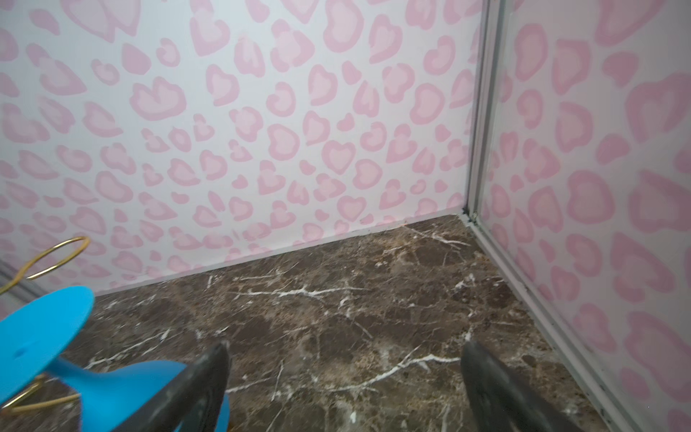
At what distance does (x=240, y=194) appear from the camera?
0.563 m

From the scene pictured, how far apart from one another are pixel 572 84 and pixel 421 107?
22.7cm

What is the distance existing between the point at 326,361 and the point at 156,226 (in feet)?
1.684

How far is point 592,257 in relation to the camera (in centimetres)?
34.3

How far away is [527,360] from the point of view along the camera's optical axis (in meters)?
0.339

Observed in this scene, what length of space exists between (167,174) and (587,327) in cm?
81.1

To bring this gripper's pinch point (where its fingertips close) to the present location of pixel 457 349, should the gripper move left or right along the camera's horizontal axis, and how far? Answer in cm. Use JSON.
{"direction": "right", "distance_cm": 17.5}

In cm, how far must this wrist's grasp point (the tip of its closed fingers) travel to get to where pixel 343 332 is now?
36.0

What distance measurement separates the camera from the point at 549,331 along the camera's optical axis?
37.7 centimetres

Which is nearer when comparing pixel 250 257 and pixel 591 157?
pixel 591 157

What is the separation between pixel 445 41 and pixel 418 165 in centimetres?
22.1

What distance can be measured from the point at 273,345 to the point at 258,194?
305mm

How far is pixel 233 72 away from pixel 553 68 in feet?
1.647

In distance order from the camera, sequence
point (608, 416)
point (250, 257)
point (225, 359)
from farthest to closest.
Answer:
point (250, 257)
point (608, 416)
point (225, 359)

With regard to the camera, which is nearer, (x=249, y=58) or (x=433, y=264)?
(x=249, y=58)

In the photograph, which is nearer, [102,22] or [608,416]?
[608,416]

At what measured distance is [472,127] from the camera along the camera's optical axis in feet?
1.663

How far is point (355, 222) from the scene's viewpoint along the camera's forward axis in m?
0.630

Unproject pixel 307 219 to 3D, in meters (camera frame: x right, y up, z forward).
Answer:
(-0.090, -0.005, 0.614)

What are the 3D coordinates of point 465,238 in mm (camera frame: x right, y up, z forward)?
(265, -43, 522)

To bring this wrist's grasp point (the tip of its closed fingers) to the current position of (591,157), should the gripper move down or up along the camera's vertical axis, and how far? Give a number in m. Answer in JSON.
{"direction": "up", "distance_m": 0.123}

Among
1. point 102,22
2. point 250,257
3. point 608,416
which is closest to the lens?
point 608,416

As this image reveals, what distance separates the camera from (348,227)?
63.8cm

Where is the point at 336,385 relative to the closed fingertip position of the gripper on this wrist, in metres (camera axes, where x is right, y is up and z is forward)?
(-0.010, -0.188, 0.273)

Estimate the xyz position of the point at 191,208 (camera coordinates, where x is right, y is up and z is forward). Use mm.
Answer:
(-360, 18, 573)

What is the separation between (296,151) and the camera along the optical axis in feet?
1.699

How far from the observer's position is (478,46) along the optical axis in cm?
43.5
